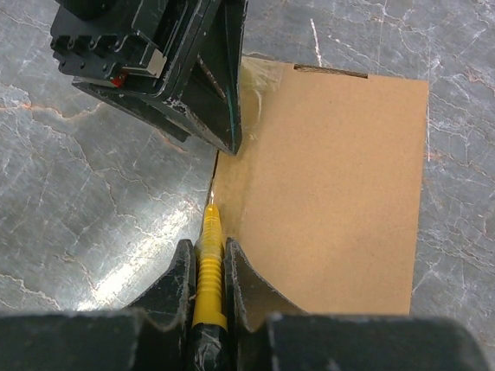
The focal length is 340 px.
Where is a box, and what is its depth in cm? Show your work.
Location: (331, 191)
Edge pixels: (210, 188), (419, 209)
Size in the image = √((419 - 210)² + (209 - 188)²) = 210 px
Physical size ≈ 13.3 cm
Distance = focal length × physical size / size in the image = 340 × 13.3 / 210 = 21.5 cm
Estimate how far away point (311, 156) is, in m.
0.218
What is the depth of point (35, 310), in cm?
24.7
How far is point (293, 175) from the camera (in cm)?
21.6
